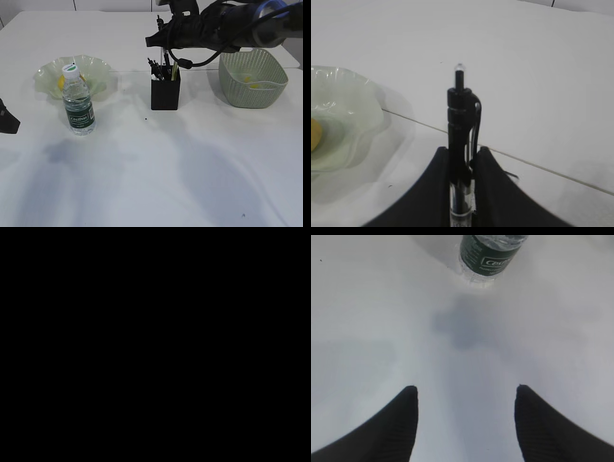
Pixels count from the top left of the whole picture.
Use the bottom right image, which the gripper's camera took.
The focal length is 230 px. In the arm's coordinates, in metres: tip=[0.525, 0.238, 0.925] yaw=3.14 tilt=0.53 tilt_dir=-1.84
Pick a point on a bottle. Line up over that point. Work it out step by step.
Bottle: at (489, 255)
Spot straight below the gripper: (446, 388)
Offset right in the image ≈ 0.028 m
Offset up in the image ≈ 0.113 m
Image right, in the arm's axes = (cos(yaw), sin(yaw)) = (cos(3.14), sin(3.14)) = (-1.000, 0.002)
Image up, in the arm's axes = (-sin(yaw), cos(yaw)) = (-0.002, -1.000)
Move = offset right × image right + offset up × image up = 0.028 × (-1.000, 0.002) + 0.113 × (-0.002, -1.000) = (-0.028, -0.113) m
New position = tip + move = (0.525, 0.238) + (-0.028, -0.113) = (0.497, 0.125) m
Distance to move = √((-0.028)² + (-0.113)²) = 0.116 m
Lined up already (within 0.02 m)? 0.116 ≥ 0.02, so no
